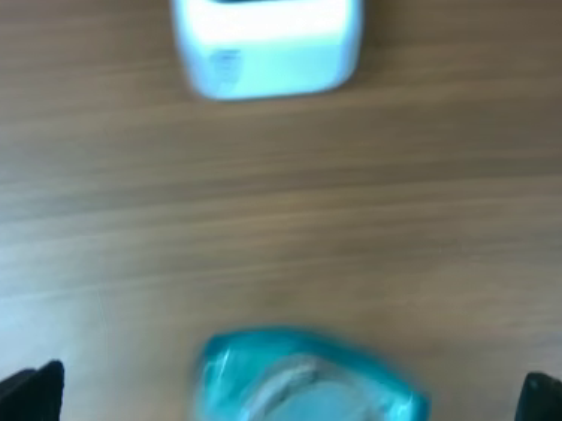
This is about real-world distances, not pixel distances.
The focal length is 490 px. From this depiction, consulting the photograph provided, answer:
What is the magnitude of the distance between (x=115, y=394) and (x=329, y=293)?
0.431 ft

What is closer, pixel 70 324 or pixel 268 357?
pixel 268 357

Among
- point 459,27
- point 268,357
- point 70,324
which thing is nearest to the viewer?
point 268,357

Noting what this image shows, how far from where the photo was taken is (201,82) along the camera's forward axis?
287 mm

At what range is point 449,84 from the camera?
31.2 centimetres

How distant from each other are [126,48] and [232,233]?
0.14m

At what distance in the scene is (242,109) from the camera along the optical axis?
30.8 centimetres

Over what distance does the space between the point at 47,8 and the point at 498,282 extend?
0.34m

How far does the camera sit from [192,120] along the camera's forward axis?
30.6 centimetres

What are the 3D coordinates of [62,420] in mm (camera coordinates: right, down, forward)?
(-119, 115, 262)

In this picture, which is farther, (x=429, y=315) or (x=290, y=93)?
(x=290, y=93)

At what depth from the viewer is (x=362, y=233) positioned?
0.944 feet

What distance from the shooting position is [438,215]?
0.29 meters

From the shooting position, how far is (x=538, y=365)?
10.56 inches

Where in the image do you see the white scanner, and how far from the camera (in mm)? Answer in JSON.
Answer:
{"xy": [265, 17], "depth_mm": 254}

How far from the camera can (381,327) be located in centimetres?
27.4

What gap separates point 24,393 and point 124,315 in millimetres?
198

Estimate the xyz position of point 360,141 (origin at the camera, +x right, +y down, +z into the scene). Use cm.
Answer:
(5.0, -4.3, 30.2)
